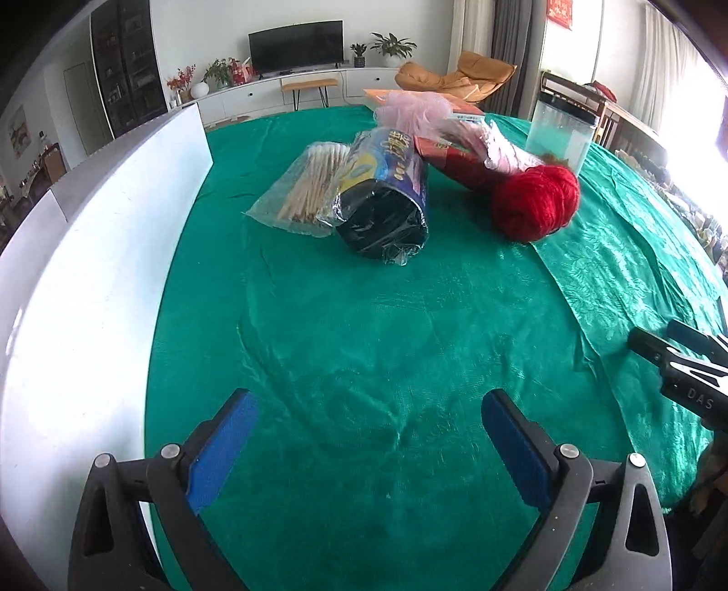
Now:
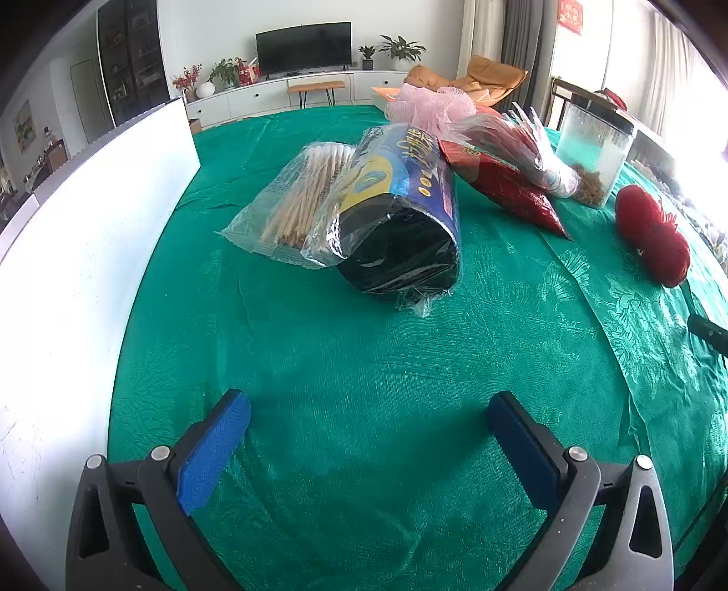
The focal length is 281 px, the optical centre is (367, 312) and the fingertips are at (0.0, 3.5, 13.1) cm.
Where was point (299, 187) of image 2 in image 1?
[306, 178]
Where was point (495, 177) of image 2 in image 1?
[460, 166]
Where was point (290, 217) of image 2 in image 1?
[300, 201]
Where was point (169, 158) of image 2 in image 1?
[187, 159]
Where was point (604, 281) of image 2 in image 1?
[561, 246]
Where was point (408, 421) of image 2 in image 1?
[393, 336]
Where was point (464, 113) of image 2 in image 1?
[440, 114]
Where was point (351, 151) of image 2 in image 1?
[346, 149]
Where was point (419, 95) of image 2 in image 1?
[403, 100]
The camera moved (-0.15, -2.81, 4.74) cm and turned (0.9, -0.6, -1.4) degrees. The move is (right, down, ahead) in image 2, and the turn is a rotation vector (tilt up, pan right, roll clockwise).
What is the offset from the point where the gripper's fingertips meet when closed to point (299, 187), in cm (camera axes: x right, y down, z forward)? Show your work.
In image 1: (306, 178)
Lens distortion: too large to triangulate
Depth ~ 17.2 cm
Right of the camera ~ -4.6 cm
Down from the camera ~ -8.4 cm
From the fingertips = (right, down, depth) - fingertips = (-4.6, -8.4, 17.2) - (0.0, 3.5, 13.1) = (-4.6, -11.9, 4.1) cm
Between the fingers? no
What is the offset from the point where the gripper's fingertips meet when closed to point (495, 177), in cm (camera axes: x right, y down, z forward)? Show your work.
In image 1: (460, 166)
Lens distortion: too large to triangulate
Depth ~ 15.6 cm
Right of the camera ~ 8.4 cm
Down from the camera ~ -8.9 cm
From the fingertips = (right, down, depth) - fingertips = (8.4, -8.9, 15.6) - (0.0, 3.5, 13.1) = (8.4, -12.4, 2.5) cm
Between the fingers? no
